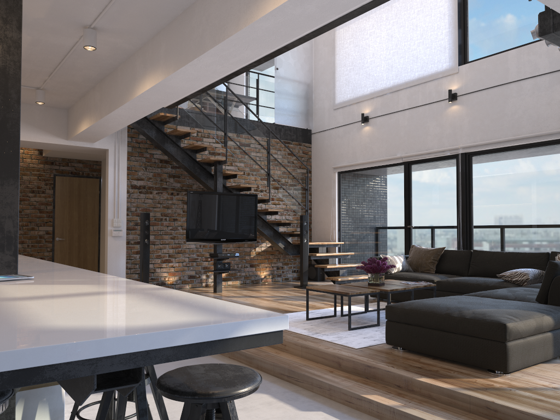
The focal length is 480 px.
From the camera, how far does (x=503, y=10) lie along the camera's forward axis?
6509mm

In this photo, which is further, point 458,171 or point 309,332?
point 458,171

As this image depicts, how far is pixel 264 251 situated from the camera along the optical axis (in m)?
8.86

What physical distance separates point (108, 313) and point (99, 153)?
23.0 ft

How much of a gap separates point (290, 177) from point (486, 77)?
3.25m

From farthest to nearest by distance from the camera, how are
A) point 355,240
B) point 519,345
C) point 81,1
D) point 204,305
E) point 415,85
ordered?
1. point 355,240
2. point 415,85
3. point 81,1
4. point 519,345
5. point 204,305

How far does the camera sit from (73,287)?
5.96 feet

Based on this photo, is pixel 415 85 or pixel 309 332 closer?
pixel 309 332

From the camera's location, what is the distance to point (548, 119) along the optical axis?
595cm

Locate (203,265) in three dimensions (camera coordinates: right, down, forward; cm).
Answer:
(-128, 80, 811)

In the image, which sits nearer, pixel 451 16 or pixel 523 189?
pixel 523 189

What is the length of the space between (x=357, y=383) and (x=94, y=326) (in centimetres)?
255

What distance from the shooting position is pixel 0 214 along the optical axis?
2316 millimetres

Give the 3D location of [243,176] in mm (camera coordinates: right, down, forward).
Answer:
(-656, -721, 8617)

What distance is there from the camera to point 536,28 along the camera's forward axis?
3.94m

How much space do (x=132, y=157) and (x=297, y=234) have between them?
3.00m

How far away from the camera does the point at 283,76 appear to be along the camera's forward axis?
9.14 metres

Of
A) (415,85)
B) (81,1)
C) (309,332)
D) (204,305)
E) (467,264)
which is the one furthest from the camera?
(415,85)

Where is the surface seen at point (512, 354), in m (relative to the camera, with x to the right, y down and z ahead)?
(1.47, 0.86, 3.06)

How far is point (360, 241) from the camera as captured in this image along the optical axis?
8552 mm

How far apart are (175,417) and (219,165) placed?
16.2 ft

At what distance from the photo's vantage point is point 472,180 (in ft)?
22.5

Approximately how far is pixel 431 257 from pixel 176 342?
5.93 m
